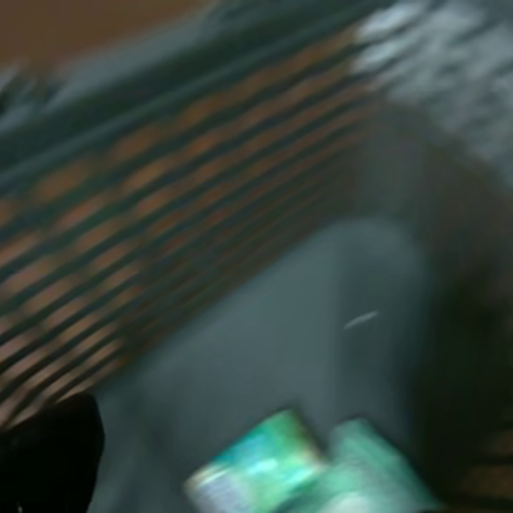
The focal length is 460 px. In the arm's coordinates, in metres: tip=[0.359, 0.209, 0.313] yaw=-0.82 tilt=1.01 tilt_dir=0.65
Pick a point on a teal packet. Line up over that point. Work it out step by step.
Teal packet: at (268, 468)
Going straight down, the gripper lands at: (261, 503)
Offset right in the image: about 0.003 m
Offset up in the image: about 0.022 m
Image right, in the arm's axes = (cos(yaw), sin(yaw)) = (cos(-0.82), sin(-0.82)) = (0.682, -0.731)
Image up, in the arm's axes = (-sin(yaw), cos(yaw)) = (0.731, 0.682)
Move = offset right * image right + offset up * image up = 0.003 * (0.682, -0.731) + 0.022 * (0.731, 0.682) = (0.018, 0.013) m
New position = tip + move = (0.359, 0.209) + (0.018, 0.013) = (0.377, 0.222) m
Distance to move = sqrt(0.018^2 + 0.013^2) = 0.022 m
Lined up to begin with (within 0.02 m)? 0.022 >= 0.02, so no
